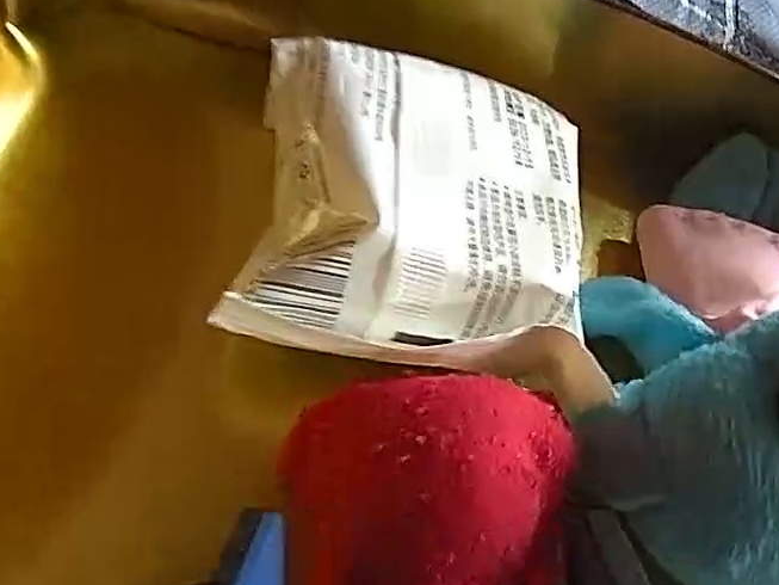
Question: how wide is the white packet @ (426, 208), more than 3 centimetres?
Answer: Yep

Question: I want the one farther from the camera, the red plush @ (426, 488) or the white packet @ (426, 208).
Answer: white packet

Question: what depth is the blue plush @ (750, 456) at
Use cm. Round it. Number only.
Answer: 12

